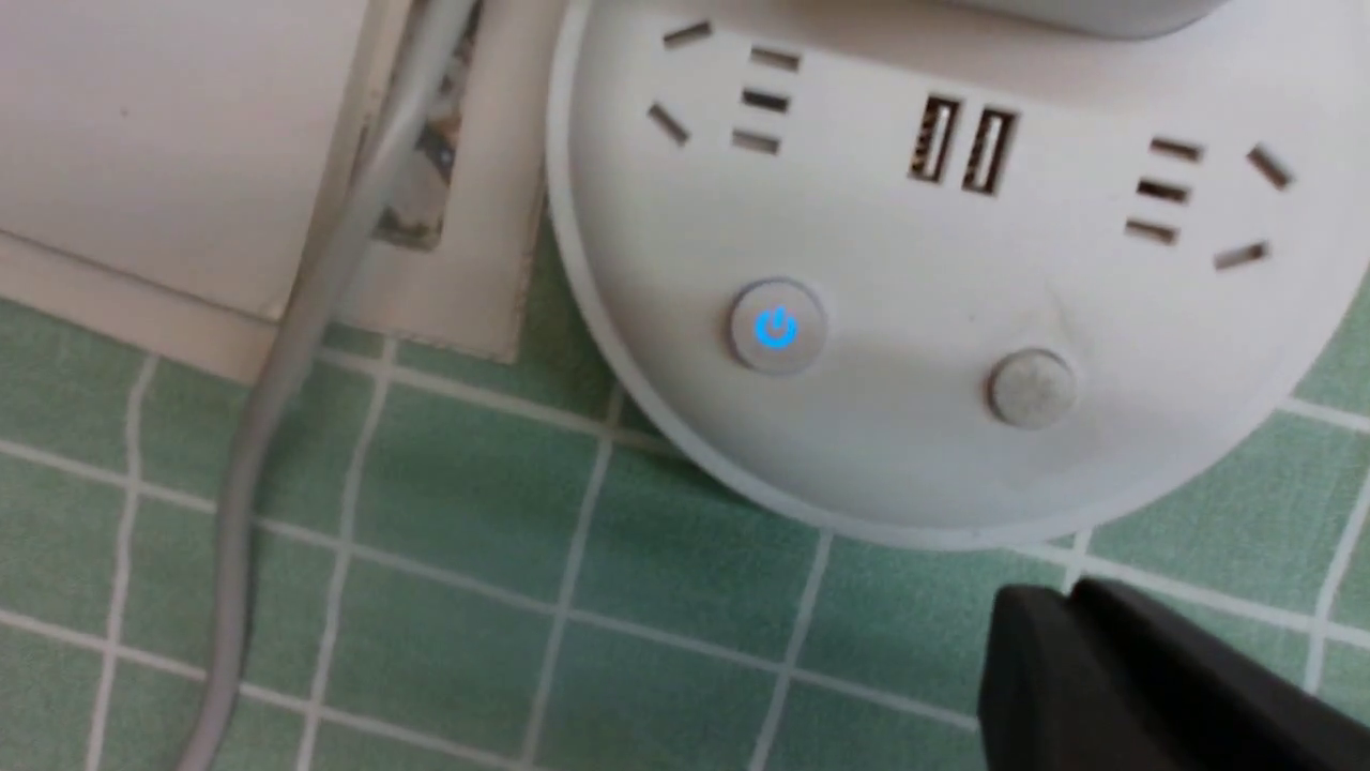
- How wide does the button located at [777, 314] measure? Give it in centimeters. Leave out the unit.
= 1.5
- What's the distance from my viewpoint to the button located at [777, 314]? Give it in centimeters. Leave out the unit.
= 15.6
